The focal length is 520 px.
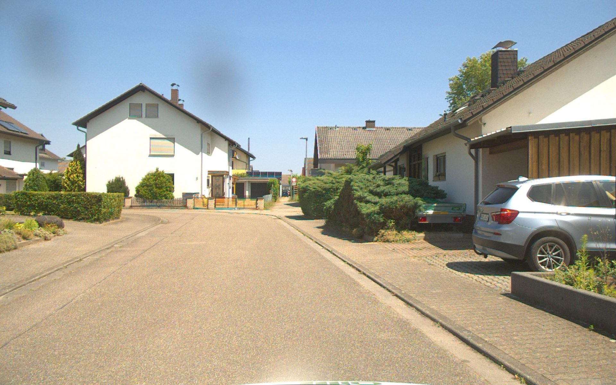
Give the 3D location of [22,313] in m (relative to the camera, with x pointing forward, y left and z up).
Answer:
(6.71, 3.76, -1.54)

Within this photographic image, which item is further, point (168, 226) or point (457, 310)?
point (168, 226)

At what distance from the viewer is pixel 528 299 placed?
23.7ft

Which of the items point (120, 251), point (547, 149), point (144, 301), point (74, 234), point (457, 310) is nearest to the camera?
point (457, 310)

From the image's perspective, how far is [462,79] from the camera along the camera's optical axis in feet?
225

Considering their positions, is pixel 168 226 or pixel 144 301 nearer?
pixel 144 301

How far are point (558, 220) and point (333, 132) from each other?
130 feet

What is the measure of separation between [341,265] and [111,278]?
4.54 meters

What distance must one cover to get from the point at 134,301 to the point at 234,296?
4.63ft

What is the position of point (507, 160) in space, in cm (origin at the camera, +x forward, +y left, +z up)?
(1553, -584, 83)

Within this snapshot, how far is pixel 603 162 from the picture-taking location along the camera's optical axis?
12226 mm

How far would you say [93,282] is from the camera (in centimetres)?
891

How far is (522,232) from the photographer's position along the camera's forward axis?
9025mm

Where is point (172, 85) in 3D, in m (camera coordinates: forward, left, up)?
(45.23, 12.30, 8.67)

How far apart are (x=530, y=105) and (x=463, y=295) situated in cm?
985

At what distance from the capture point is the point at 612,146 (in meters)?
12.2

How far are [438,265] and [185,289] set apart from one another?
5.06m

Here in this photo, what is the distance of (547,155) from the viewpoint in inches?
481

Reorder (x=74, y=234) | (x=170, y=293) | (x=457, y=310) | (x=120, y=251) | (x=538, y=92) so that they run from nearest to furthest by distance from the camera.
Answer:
1. (x=457, y=310)
2. (x=170, y=293)
3. (x=120, y=251)
4. (x=538, y=92)
5. (x=74, y=234)

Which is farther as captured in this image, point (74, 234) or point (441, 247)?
point (74, 234)

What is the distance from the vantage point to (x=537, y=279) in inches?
277

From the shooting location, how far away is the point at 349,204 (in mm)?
18080

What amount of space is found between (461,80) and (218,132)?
38.3m
